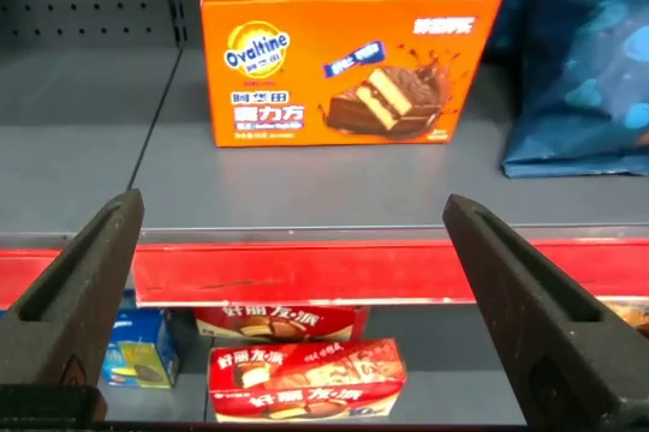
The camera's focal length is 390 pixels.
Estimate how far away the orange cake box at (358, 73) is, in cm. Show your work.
Physical size: about 17.6 cm
Edges: (208, 73), (475, 73)
Apparent size = 475 - 208 = 267 px
Distance = focal length * physical size / apparent size = 390 * 17.6 / 267 = 25.7 cm
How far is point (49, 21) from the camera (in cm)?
42.3
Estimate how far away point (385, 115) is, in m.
0.28
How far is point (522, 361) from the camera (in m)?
0.09
